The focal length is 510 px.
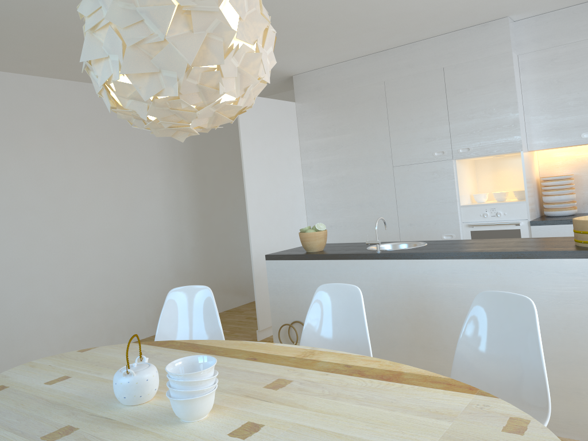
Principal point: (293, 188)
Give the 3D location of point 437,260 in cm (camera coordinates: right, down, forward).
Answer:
(83, 42, 293)

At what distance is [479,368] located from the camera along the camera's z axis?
6.62 feet

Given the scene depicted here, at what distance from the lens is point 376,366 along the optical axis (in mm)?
1791

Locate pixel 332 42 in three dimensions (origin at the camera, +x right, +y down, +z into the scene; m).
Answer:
(0.34, -1.32, 4.58)

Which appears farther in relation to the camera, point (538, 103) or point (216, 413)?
point (538, 103)

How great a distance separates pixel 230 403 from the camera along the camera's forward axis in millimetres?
1586

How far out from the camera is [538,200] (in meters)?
4.66

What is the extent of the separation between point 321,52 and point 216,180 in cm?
238

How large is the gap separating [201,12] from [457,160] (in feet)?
12.3

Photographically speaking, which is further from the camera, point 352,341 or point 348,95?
point 348,95

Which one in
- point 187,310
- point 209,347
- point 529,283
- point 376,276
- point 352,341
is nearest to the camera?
point 209,347

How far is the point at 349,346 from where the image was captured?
2.42 meters

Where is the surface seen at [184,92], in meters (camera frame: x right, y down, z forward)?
(-0.32, -0.28, 1.49)

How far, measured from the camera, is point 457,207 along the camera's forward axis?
466cm

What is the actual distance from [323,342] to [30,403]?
130 centimetres

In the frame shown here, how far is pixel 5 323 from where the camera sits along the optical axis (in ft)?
14.2

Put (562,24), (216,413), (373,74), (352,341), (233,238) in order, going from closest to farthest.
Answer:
1. (216,413)
2. (352,341)
3. (562,24)
4. (373,74)
5. (233,238)

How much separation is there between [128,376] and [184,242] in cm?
441

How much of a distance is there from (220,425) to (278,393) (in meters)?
0.25

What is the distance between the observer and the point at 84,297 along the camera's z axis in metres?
4.92

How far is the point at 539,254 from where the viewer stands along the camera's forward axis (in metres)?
2.61

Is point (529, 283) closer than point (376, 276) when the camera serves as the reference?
Yes

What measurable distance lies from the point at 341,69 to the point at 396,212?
1.59 m
